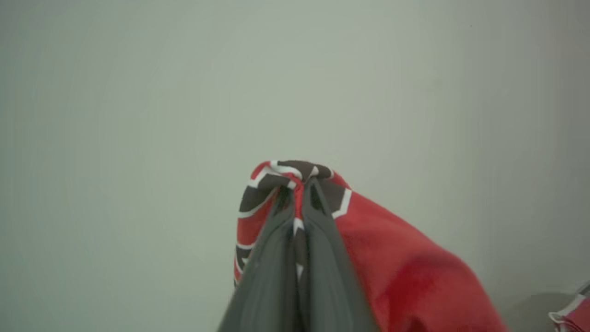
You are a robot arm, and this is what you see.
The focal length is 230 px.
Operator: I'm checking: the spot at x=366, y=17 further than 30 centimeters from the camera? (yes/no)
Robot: Yes.
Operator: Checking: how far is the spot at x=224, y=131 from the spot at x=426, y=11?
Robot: 59.1 centimeters.
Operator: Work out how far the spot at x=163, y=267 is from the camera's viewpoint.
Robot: 35.5 centimeters.
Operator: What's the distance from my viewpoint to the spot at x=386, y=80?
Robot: 53.5 centimeters.
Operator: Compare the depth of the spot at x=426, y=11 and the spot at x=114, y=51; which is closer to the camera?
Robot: The spot at x=114, y=51.
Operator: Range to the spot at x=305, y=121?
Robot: 47.8 centimeters.
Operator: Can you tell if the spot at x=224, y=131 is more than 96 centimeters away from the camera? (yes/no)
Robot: No.
